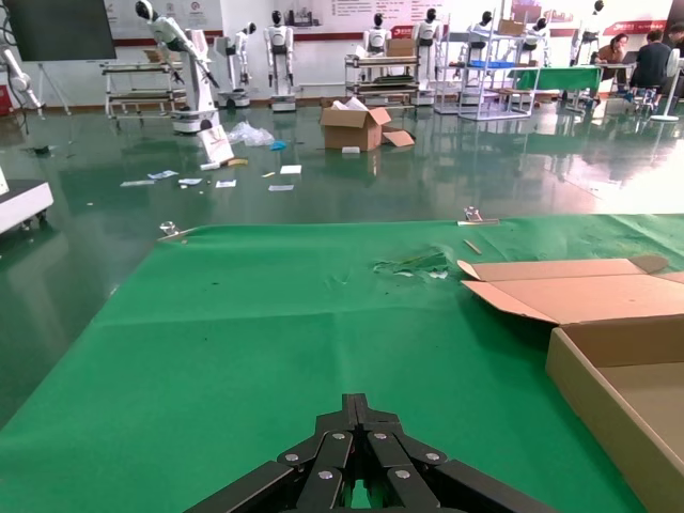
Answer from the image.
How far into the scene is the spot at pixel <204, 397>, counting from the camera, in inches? 15.4
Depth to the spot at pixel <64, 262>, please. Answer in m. 2.145
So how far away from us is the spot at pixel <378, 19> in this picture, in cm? 518.3
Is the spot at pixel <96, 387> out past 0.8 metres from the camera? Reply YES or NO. NO
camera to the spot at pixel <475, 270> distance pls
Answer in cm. 57.6
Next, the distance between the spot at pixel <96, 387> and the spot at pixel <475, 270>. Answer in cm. 47.0
